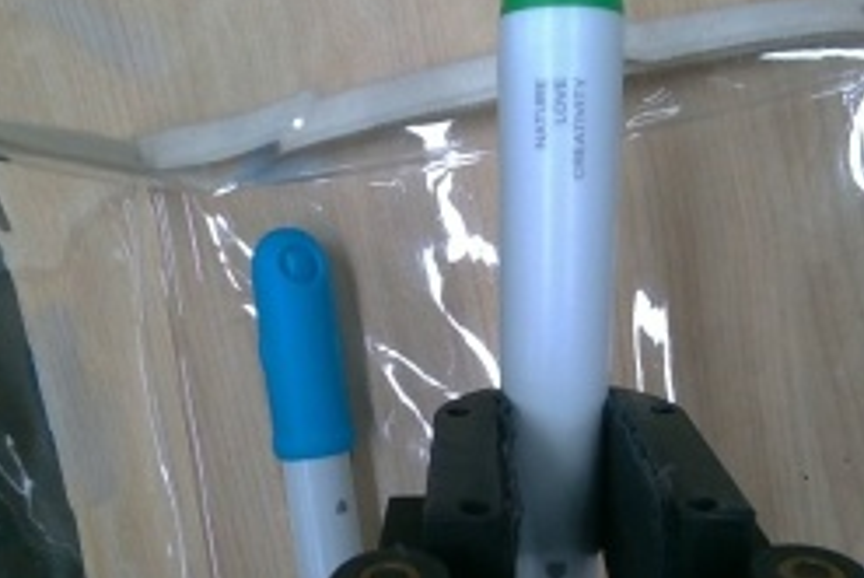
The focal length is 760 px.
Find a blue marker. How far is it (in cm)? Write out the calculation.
Location: (302, 355)
Endpoints: (275, 430), (347, 419)
Size in pixels = √((347 - 275)² + (430 - 419)²) = 73 px
Physical size ≈ 1.5 cm
Depth = focal length × physical size / size in pixels = 760 × 1.5 / 73 = 15.6 cm
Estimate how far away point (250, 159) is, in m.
0.16
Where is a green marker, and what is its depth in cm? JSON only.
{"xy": [578, 40], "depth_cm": 8.8}
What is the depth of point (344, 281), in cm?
16.6
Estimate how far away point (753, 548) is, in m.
0.07
